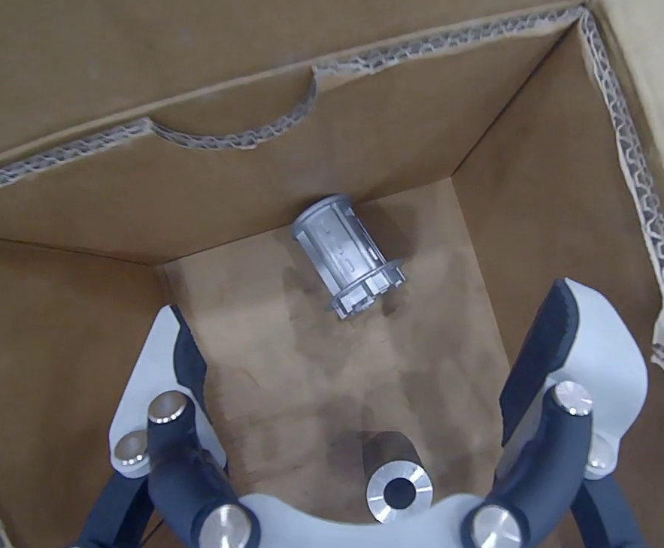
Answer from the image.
- Estimate the distance that separates the point at (82, 273) and the metal cylinder at (398, 481).
- Roughly 19.8 cm
- From this vantage point, how far off is the metal cylinder at (398, 481)?
- Roughly 19.9 cm
- Check if the point at (136, 19) is closer to camera than the point at (449, 149).
- Yes
- Is the point at (397, 183) or the point at (354, 16) the nearer one?
- The point at (354, 16)
- How far apart are the point at (397, 183) and the point at (136, 19) in real space, point to point?
- Roughly 16.7 cm
